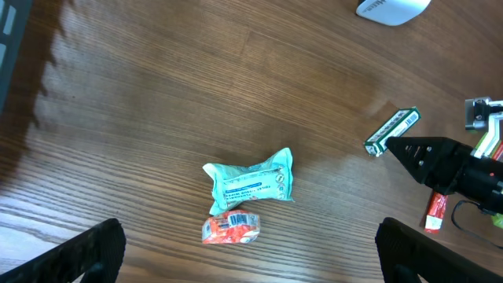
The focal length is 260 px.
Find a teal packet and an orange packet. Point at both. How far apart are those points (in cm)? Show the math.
Teal packet: pixel (261, 181), depth ≈ 33.6 cm
Orange packet: pixel (233, 227), depth ≈ 33.0 cm
Difference across the image ≈ 7.0 cm
Depth difference = 33.6 − 33.0 = 0.6 cm
Distance = √(difference across the image² + depth difference²) = √(7.0² + 0.6²) = 7.0 cm
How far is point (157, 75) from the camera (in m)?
0.328
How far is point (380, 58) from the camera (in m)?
0.418
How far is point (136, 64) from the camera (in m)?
0.319
